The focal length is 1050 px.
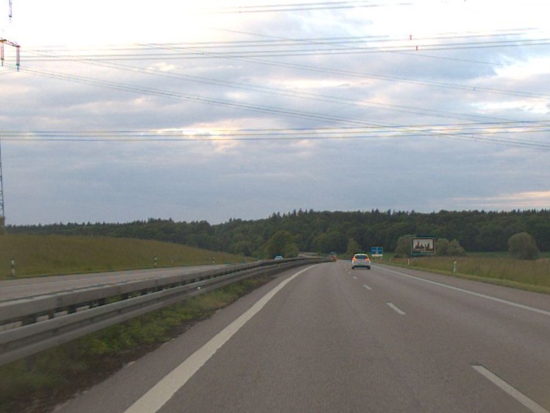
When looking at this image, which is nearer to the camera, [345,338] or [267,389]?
[267,389]

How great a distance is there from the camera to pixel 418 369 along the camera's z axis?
13536 mm

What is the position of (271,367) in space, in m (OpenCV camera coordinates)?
(-0.05, 1.99, 13.63)

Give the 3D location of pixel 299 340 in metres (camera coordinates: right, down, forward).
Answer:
(0.42, 2.19, 18.02)

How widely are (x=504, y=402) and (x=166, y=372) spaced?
4.43 m

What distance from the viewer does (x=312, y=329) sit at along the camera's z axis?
1994cm

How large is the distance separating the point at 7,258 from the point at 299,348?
65.6 meters

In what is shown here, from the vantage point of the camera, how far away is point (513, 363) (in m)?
14.4

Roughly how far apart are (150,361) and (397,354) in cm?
367

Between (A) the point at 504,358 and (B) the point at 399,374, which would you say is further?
(A) the point at 504,358

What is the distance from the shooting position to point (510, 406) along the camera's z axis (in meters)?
10.2

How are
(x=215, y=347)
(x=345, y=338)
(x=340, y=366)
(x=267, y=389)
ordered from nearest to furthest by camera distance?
(x=267, y=389), (x=340, y=366), (x=215, y=347), (x=345, y=338)

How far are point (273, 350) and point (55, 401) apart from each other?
5.76m

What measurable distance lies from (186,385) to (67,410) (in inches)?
81.9

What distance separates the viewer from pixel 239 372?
1313 cm

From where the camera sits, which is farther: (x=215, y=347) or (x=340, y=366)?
(x=215, y=347)

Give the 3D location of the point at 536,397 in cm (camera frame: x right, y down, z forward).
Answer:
(276, 192, 1088)

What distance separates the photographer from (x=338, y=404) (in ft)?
34.5

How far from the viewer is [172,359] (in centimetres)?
1457

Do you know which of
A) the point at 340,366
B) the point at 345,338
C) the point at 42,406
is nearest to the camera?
the point at 42,406

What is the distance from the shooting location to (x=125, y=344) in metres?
16.3

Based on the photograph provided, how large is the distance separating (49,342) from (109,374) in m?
1.32

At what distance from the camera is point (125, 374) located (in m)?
12.8
